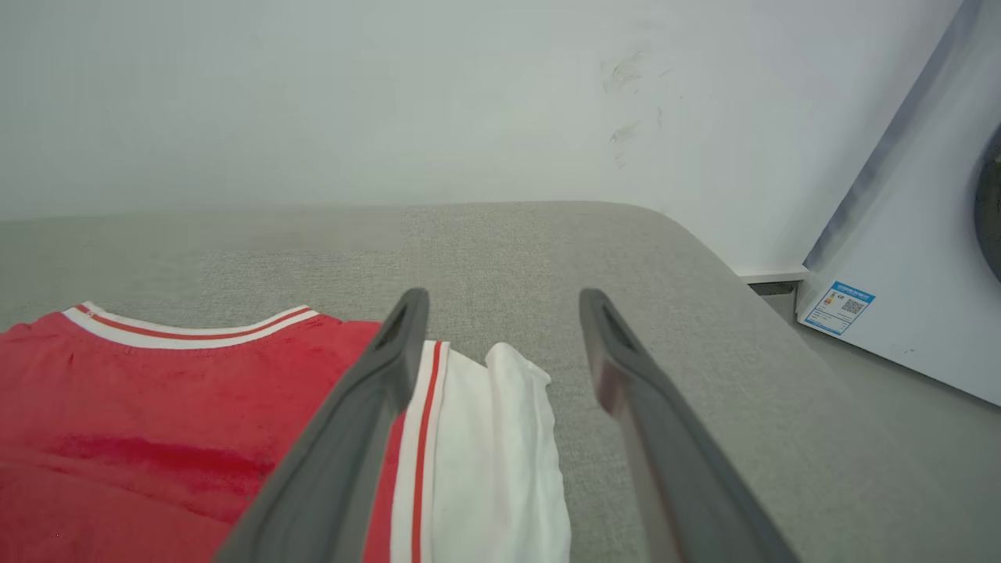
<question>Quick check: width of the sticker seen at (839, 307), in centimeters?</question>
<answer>About 10.6 cm across.</answer>
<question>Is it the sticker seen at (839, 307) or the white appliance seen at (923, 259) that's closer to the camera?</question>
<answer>The white appliance is closer.</answer>
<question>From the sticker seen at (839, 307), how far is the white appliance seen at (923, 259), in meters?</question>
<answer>0.156 m</answer>
